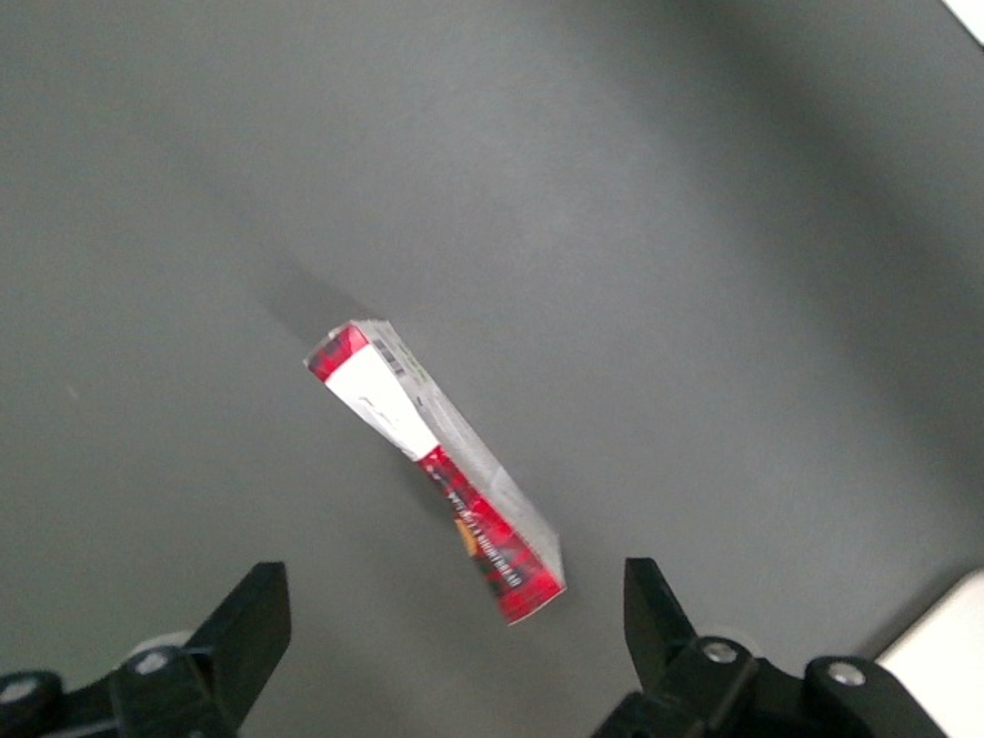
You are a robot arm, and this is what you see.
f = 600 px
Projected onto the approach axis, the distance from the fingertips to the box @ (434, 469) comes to 19.4 cm.
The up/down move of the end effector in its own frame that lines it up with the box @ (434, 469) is 3.6 cm down.
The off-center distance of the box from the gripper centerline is 2.4 cm to the left.
